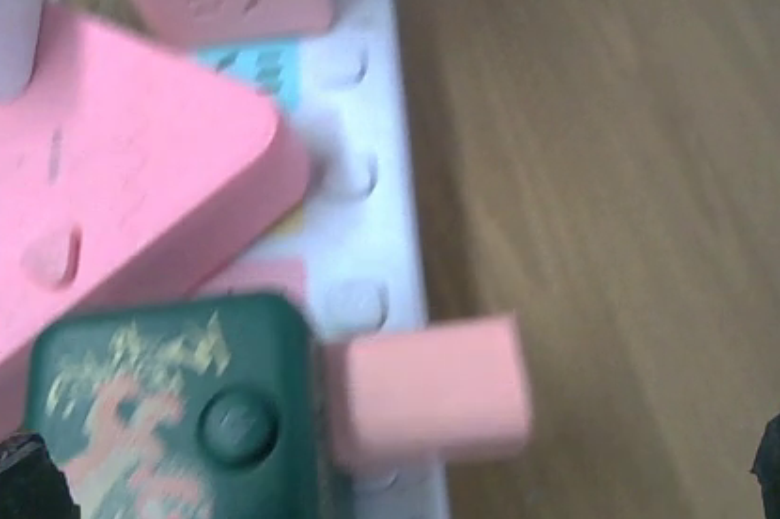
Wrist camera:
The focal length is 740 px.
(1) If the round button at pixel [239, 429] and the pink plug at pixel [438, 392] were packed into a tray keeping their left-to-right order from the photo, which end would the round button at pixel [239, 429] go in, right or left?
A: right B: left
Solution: B
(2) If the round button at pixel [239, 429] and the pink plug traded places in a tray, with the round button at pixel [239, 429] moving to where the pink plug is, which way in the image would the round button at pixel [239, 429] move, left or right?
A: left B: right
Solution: B
